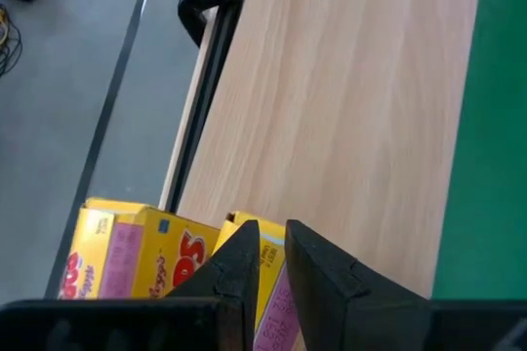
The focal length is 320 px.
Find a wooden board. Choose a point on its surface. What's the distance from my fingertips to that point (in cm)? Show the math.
Where the fingertips would meet: pixel (273, 233), depth ≈ 11.0 cm
Wooden board: pixel (326, 147), depth ≈ 24.1 cm
Forward = object depth − fingertip depth = 24.1 − 11.0 = 13.1 cm
Right of the fingertips ≈ 5.3 cm
Down from the fingertips ≈ -4.2 cm
Distance = √(forward² + right² + down²) = √(13.1² + 5.3² + (-4.2)²) = 14.7 cm
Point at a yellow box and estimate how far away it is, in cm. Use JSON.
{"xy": [141, 248], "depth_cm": 13.4}
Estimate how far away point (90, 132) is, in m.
1.585
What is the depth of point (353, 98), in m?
0.244
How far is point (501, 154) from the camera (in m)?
0.236
